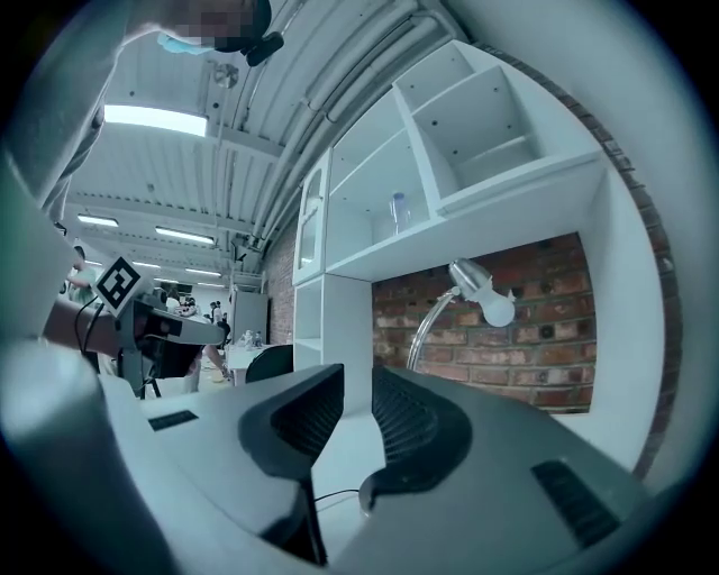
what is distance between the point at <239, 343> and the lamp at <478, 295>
2085mm
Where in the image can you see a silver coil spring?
Silver coil spring not visible
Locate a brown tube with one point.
Not visible
